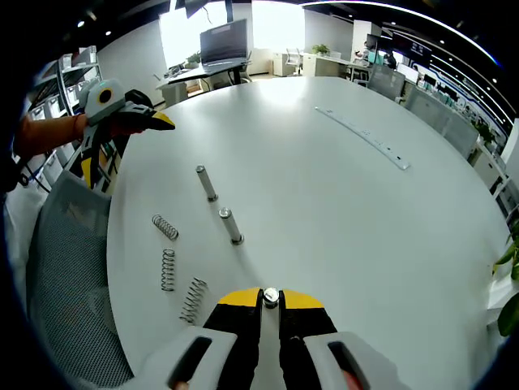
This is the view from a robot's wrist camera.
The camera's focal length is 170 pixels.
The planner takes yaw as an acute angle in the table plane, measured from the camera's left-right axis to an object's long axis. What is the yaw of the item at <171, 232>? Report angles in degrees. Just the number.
32
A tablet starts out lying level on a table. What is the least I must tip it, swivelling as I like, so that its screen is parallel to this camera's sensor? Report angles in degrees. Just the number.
40
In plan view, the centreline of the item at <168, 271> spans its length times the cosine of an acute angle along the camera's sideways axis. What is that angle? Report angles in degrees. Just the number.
82
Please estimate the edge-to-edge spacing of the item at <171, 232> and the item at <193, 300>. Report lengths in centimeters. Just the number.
6
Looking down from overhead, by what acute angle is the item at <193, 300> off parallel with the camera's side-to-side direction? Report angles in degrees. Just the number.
73
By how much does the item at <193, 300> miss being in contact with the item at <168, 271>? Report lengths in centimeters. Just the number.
2
